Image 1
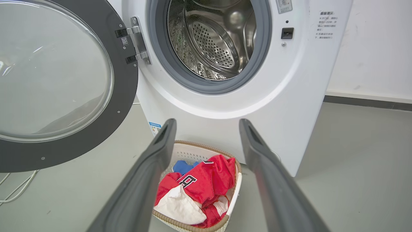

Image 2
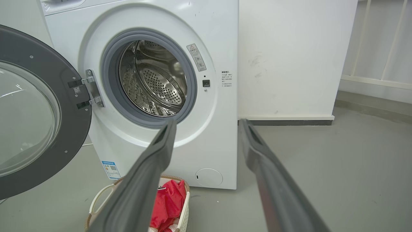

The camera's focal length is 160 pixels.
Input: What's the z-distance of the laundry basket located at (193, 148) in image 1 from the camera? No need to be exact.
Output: Approximately 58 centimetres
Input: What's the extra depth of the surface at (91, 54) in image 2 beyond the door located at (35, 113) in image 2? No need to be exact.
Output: Approximately 10 centimetres
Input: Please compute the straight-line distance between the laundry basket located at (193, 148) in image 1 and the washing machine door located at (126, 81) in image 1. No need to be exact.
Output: Approximately 32 centimetres
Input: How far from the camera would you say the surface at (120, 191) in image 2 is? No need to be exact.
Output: Approximately 6 centimetres
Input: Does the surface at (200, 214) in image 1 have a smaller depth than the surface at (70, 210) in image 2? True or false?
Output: True
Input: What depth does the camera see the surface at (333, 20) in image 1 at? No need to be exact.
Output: Approximately 27 centimetres
